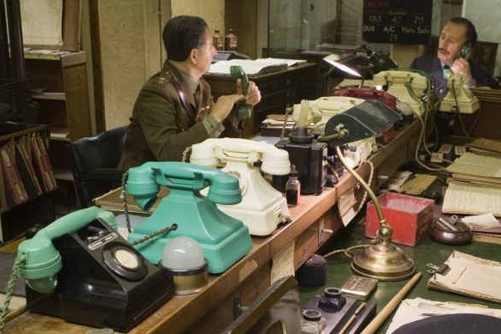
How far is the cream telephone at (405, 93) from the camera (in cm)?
352.3
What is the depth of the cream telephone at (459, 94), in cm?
386.3
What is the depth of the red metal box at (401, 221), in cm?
241.8
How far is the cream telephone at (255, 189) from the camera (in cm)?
173.5
